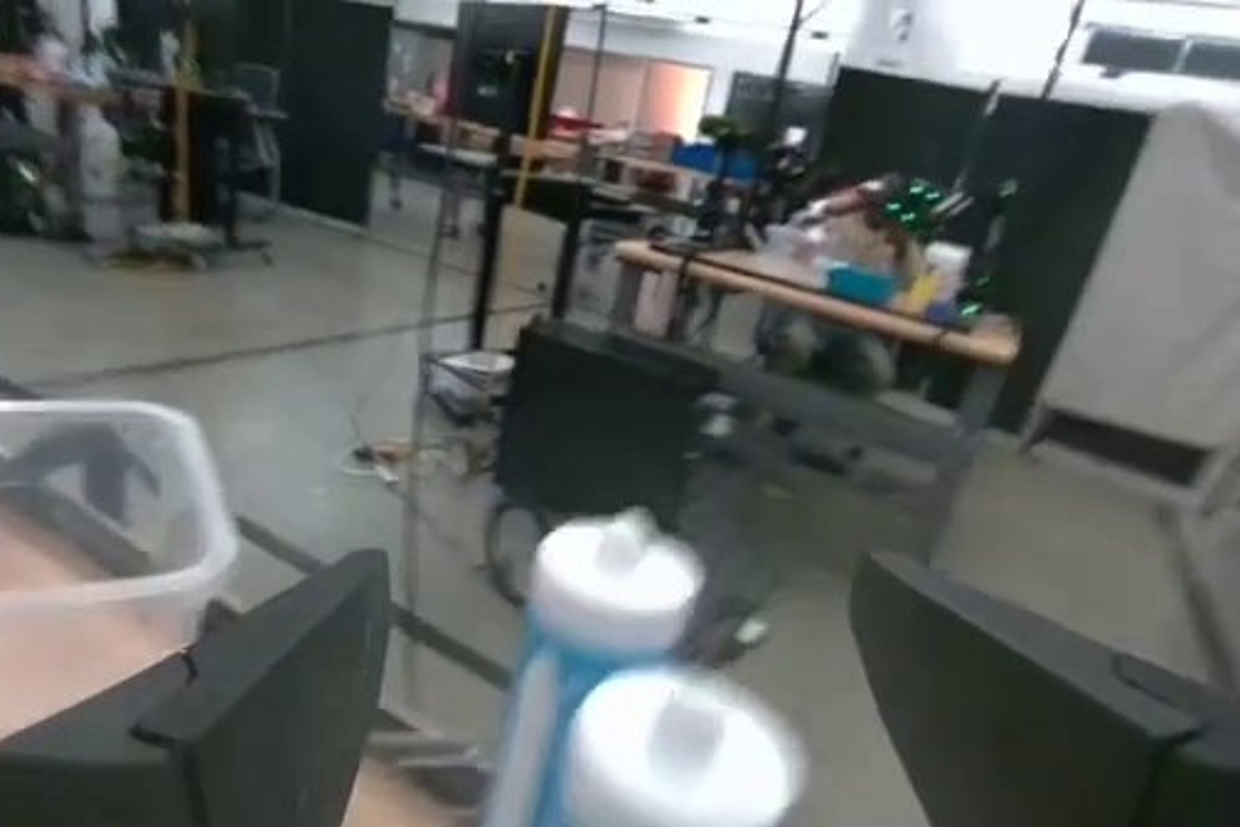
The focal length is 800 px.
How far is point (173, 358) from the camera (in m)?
3.088
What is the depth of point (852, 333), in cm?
330.9
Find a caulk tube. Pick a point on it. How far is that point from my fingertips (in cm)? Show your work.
Where the fingertips would meet: pixel (625, 583), depth ≈ 10.9 cm
Caulk tube: pixel (685, 766), depth ≈ 16.2 cm
Ahead = object depth − fingertip depth = 16.2 − 10.9 = 5.3 cm
Right of the fingertips ≈ 1.7 cm
Down from the fingertips ≈ 4.7 cm
Distance = √(ahead² + right² + down²) = √(5.3² + 1.7² + 4.7²) = 7.3 cm
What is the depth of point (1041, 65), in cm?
395.1
